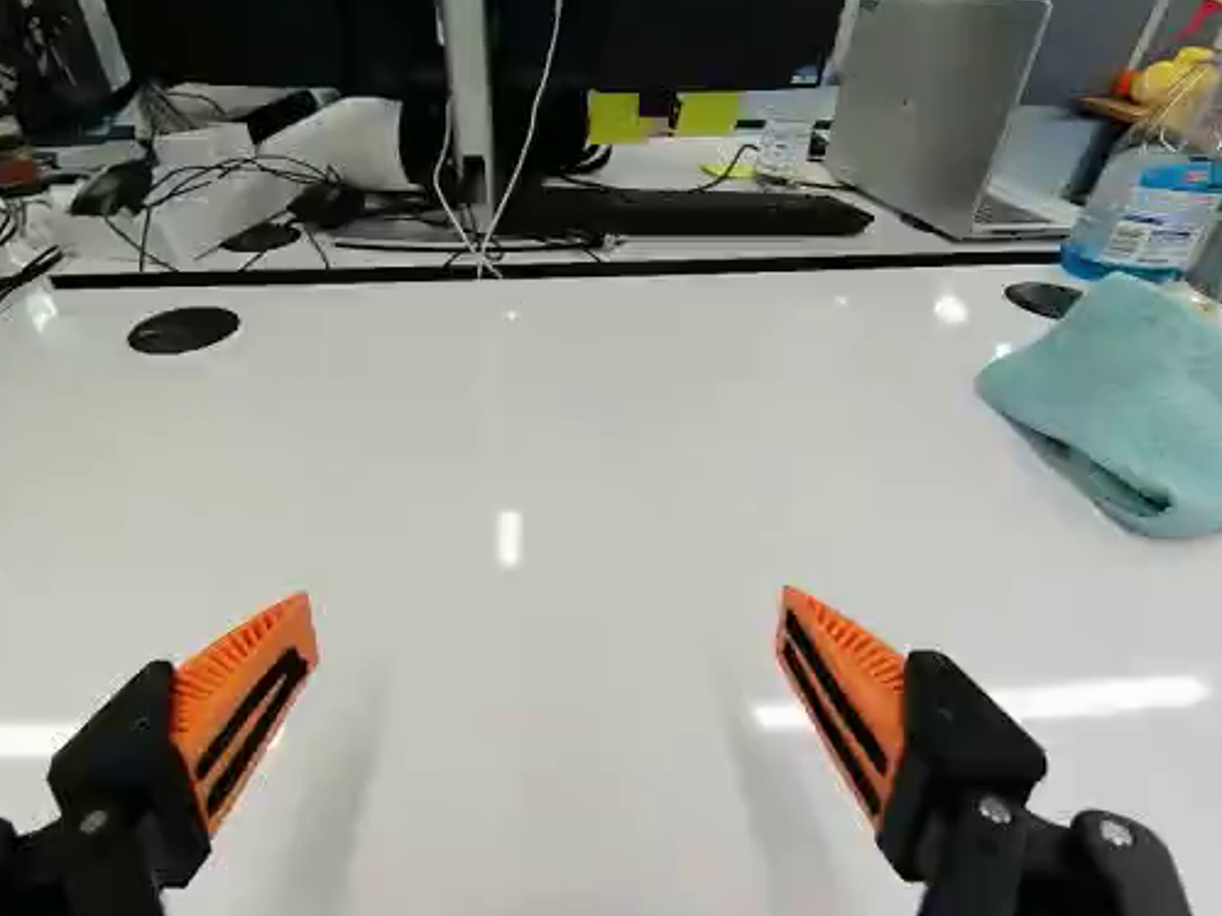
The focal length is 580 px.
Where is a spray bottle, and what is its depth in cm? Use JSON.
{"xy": [1144, 224], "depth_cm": 56.4}
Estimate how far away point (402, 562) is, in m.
0.310
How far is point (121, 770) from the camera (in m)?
0.107
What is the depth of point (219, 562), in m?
0.305
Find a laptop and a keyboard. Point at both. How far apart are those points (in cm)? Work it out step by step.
Laptop: at (939, 64), depth: about 65.2 cm
Keyboard: at (552, 211), depth: about 67.0 cm
Offset in the image plane: about 46.8 cm
Depth offset = 67.0 - 65.2 = 1.8 cm
Distance = sqrt(offset in the image plane^2 + depth offset^2) = sqrt(46.8^2 + 1.8^2) = 46.8 cm
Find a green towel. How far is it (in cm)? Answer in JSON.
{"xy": [1139, 397], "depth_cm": 36.1}
